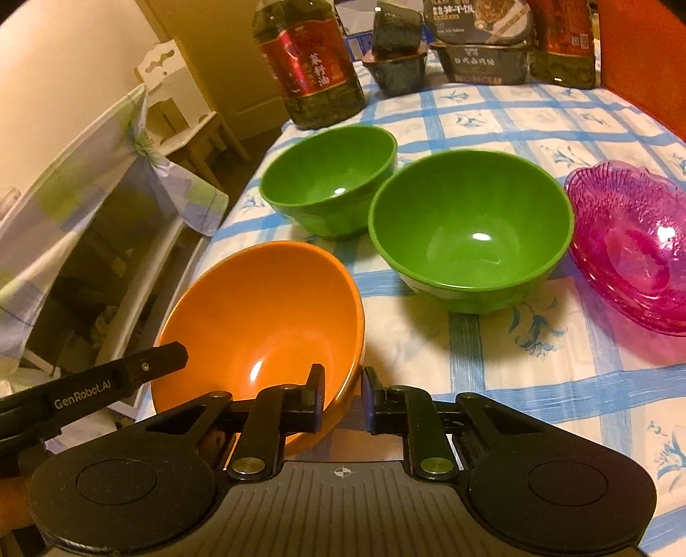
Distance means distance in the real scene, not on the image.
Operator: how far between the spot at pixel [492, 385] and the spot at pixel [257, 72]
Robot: Roughly 211.5 cm in a straight line.
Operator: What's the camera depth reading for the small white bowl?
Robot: This image doesn't seem to have a small white bowl in it.
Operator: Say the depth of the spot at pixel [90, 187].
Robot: I'd say 52.7 cm.
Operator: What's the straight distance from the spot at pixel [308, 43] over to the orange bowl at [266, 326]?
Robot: Around 50.1 cm.
